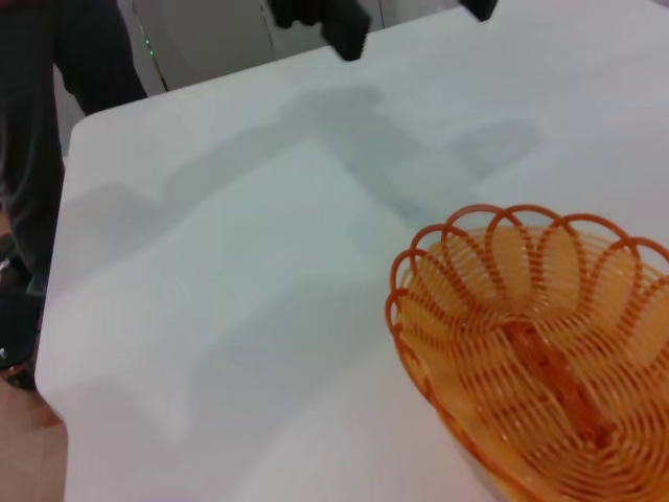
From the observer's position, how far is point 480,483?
0.292 m

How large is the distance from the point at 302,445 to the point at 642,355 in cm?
17.0

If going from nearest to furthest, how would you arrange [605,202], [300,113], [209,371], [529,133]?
[209,371]
[605,202]
[529,133]
[300,113]

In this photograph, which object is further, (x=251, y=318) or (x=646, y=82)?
(x=646, y=82)

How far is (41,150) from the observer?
125.4 cm

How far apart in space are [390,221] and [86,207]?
10.31 inches

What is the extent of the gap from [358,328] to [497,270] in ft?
0.293

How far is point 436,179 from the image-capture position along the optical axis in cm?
48.4

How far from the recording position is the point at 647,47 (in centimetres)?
59.5

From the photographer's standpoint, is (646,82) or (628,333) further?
(646,82)

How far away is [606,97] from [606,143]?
7.4 centimetres

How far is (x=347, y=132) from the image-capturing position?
0.563 m

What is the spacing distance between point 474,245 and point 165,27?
179.0cm

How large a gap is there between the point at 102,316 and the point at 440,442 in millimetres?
240

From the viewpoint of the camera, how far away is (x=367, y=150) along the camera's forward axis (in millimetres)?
534

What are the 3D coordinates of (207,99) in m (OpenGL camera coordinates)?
(-0.139, 0.159, -0.662)

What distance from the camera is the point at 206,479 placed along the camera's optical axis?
316 mm

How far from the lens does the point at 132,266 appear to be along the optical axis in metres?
0.461

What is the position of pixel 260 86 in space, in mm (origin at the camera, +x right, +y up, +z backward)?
(-85, 175, -666)

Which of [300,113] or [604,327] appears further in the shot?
[300,113]

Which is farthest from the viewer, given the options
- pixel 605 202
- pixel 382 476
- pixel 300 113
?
pixel 300 113

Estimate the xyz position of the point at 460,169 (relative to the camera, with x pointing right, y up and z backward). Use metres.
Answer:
(0.092, 0.064, -0.489)

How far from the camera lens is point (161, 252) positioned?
0.467m
